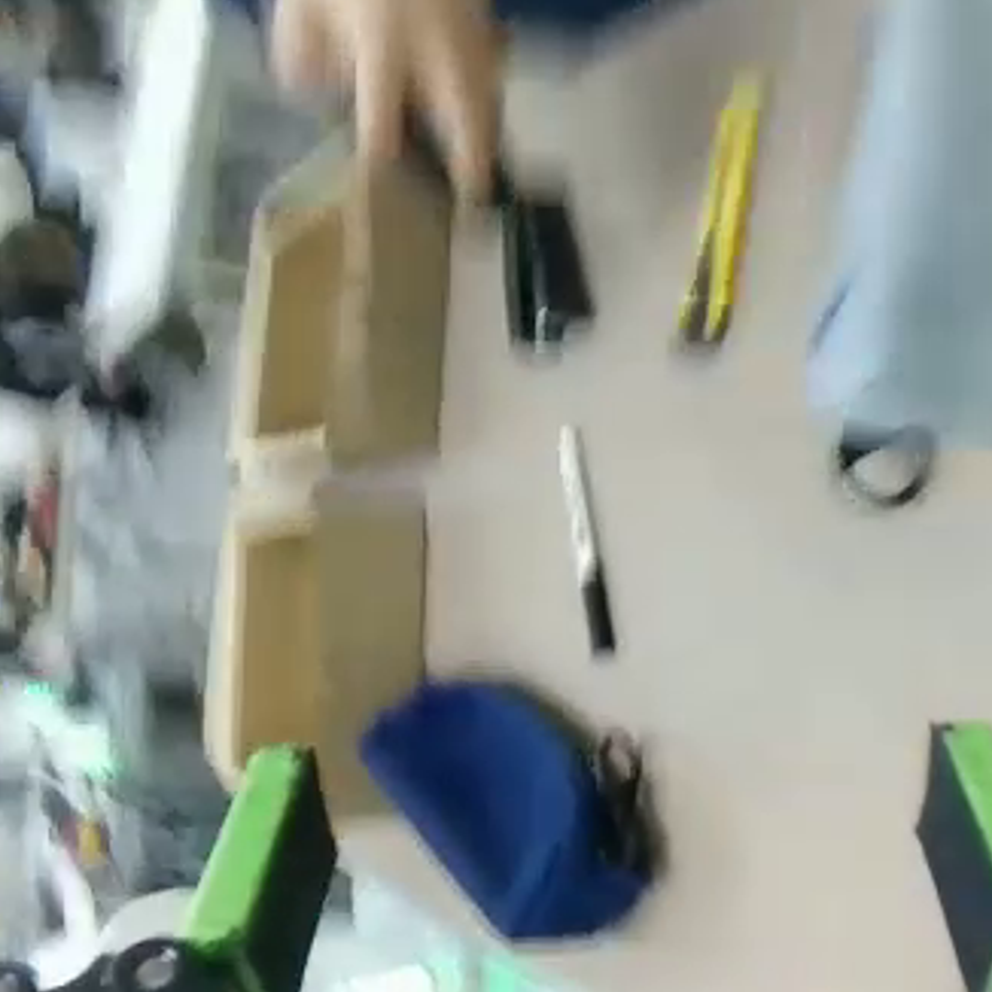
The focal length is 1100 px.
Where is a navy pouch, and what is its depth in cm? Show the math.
Position in the image: (506, 804)
Edge pixels: (441, 866), (603, 733)
Span in pixels = √((603 − 441)² + (866 − 733)²) = 210 px
True span ≈ 11.8 cm
Distance = focal length × true span ÷ span in pixels = 1100 × 11.8 ÷ 210 = 61.8 cm
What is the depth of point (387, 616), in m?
0.760
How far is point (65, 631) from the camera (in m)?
2.376
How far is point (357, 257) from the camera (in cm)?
77.8
